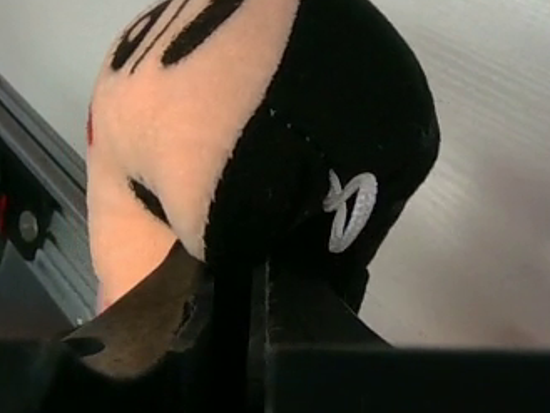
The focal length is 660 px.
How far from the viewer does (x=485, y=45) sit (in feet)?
1.043

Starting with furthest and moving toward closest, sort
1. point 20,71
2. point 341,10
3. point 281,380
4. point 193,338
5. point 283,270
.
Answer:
point 20,71 > point 341,10 > point 283,270 > point 193,338 > point 281,380

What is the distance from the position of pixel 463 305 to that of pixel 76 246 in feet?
1.146

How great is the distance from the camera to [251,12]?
4.74 inches

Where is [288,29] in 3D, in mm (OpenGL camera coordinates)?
(2, 32, -117)

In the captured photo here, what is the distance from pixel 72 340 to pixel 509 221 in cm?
27.9

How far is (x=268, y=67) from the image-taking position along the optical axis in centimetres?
11.4

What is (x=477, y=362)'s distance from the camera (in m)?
0.034

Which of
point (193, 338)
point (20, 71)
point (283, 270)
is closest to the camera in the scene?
point (193, 338)

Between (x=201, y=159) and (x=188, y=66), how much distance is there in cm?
2.0

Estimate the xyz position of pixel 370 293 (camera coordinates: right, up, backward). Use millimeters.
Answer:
(53, -48, -379)

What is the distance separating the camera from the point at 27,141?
610 millimetres

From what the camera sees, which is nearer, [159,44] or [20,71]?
[159,44]

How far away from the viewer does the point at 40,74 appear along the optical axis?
0.590 metres

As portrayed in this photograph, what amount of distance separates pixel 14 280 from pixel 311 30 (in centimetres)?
59.8

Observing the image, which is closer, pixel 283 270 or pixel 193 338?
pixel 193 338

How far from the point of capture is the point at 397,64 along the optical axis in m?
0.128

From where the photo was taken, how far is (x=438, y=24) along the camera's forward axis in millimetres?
332

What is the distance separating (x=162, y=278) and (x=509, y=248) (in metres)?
0.257

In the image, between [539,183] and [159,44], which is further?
[539,183]

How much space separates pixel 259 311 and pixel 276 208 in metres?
0.030

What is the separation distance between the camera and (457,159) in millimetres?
335

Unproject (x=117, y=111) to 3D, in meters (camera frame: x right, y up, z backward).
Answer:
(-0.033, 0.020, -0.136)
